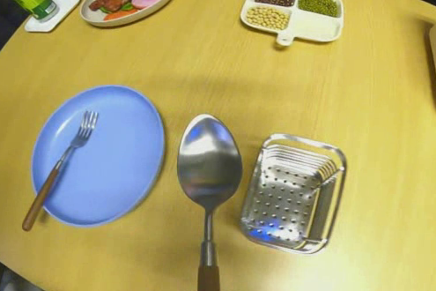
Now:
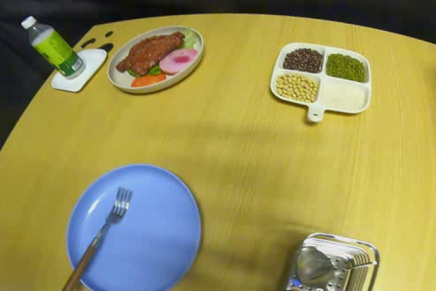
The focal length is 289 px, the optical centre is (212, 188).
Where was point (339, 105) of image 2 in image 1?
[309, 34]
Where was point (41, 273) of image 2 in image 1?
[6, 206]
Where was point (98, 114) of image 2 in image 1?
[68, 48]
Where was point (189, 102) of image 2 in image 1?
[159, 32]
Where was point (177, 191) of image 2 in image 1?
[142, 108]
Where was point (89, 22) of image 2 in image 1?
out of view
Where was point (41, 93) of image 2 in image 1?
[14, 38]
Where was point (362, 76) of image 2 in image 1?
[334, 12]
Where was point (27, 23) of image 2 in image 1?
out of view
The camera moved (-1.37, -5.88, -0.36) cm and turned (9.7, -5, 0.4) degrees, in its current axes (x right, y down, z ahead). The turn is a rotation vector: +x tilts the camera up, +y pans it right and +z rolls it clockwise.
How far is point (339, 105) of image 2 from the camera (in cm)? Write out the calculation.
Match in image 1: (309, 34)
Lens distortion: too large to triangulate
Estimated depth ~ 37.5 cm
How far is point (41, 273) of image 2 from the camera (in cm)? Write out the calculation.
Match in image 1: (6, 206)
Lens distortion: too large to triangulate
Estimated depth ~ 39.4 cm
